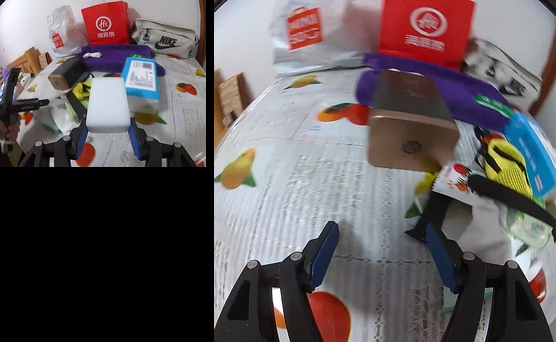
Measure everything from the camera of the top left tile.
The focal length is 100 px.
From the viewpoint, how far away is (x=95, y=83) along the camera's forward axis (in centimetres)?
14.1

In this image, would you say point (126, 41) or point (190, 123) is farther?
point (126, 41)

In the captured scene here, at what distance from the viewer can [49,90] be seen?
1.128 feet

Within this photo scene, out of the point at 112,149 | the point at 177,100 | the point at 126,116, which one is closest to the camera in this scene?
the point at 126,116

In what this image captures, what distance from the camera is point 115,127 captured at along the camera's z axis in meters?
0.10

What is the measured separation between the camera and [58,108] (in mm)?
218

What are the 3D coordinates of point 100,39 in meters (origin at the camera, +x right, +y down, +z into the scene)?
(-0.016, -0.248, 0.512)

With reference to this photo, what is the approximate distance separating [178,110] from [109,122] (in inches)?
7.70

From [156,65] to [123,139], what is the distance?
254mm

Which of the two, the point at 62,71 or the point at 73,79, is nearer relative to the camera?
the point at 62,71

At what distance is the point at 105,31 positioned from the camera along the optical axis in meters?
0.47

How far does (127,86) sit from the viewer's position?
19.4 centimetres

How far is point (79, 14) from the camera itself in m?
0.54

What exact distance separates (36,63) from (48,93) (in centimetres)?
80.4

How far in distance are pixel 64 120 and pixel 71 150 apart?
6.36 inches

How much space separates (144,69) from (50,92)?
12.81 inches

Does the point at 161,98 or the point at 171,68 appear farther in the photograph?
the point at 171,68

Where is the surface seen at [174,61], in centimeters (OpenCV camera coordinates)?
(31.9, -11.0, 34.8)

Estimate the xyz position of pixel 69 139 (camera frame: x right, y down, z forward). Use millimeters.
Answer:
(-29, 46, 69)

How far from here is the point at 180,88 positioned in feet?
0.74

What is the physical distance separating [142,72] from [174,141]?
17.0cm

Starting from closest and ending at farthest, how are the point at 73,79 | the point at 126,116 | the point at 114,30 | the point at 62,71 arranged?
the point at 126,116
the point at 62,71
the point at 73,79
the point at 114,30

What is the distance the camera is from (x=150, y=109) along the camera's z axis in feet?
0.59
